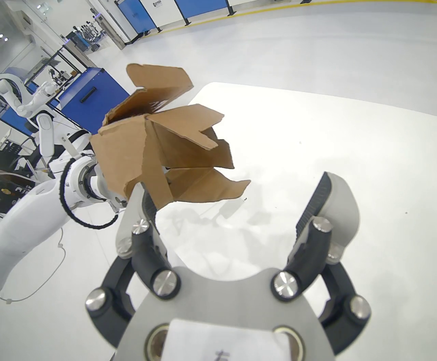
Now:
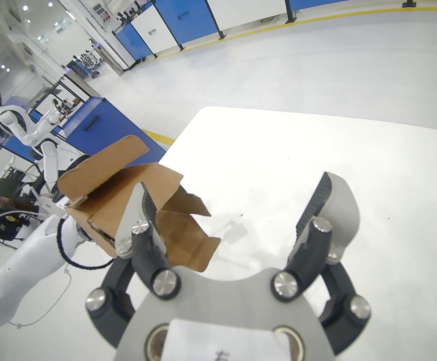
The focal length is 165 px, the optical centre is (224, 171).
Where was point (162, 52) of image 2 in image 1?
[167, 26]
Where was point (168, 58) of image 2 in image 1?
[172, 33]
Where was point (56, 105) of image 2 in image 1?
[53, 75]
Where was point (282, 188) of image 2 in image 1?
[291, 172]
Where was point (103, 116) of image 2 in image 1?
[100, 87]
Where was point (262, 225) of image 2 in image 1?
[267, 210]
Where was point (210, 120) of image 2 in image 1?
[215, 96]
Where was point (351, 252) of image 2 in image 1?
[362, 244]
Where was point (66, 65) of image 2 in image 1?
[65, 36]
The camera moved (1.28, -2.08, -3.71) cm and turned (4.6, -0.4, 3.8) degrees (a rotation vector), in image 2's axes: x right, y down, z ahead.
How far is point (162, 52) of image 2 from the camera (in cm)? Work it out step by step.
Same point in image 1: (167, 26)
Lens distortion: too large to triangulate
Estimated depth: about 484.8 cm
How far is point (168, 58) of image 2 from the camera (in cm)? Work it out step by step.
Same point in image 1: (172, 33)
Lens distortion: too large to triangulate
Estimated depth: about 426.8 cm
